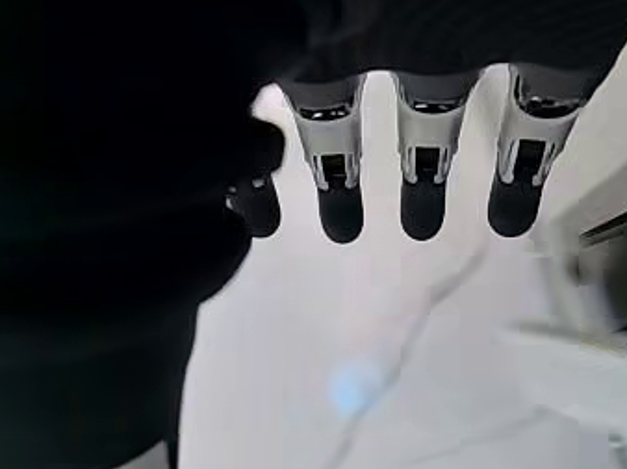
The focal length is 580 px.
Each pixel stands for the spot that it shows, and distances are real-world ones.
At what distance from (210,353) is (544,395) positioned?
0.398 m

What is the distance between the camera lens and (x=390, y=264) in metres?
0.572

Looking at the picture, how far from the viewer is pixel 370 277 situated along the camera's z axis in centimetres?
57.4

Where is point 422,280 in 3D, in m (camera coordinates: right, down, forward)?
(0.106, 0.046, 0.567)

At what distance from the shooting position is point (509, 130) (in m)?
0.158

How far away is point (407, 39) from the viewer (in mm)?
86

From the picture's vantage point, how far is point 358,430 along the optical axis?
1.800 feet

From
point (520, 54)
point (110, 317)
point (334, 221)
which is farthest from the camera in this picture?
point (334, 221)

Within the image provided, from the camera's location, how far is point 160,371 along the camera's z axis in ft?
0.219

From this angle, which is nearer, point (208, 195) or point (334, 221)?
point (208, 195)

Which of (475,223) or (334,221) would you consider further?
(475,223)

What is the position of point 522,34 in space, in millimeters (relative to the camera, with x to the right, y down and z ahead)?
(29, -28, 84)

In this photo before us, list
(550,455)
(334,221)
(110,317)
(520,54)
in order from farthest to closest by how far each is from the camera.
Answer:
(550,455) → (334,221) → (520,54) → (110,317)

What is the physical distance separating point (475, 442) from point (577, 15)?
1.690ft

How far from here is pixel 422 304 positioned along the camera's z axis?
0.559m

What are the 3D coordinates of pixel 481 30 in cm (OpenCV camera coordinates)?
(2.3, -2.8, 8.4)

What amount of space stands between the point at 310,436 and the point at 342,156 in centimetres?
44.7

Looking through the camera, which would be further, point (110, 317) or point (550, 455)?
point (550, 455)

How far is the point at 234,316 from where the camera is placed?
0.589m

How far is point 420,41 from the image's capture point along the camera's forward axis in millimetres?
86

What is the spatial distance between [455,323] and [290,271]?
173mm

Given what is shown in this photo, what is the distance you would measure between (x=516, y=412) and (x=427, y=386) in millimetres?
88

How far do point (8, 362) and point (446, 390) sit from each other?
1.724 ft
